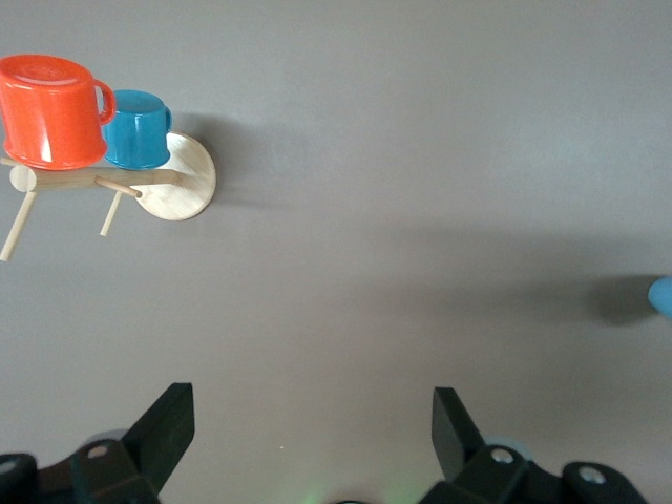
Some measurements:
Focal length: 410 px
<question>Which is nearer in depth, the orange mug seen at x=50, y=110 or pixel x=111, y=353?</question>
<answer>The orange mug seen at x=50, y=110</answer>
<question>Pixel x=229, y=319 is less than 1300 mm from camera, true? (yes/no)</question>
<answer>Yes</answer>
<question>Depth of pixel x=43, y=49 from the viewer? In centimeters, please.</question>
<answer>58.6 cm</answer>
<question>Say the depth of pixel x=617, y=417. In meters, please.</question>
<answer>0.668 m</answer>
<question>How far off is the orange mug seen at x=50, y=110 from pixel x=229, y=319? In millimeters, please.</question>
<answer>406 mm</answer>
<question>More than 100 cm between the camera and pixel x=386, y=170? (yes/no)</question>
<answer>No</answer>
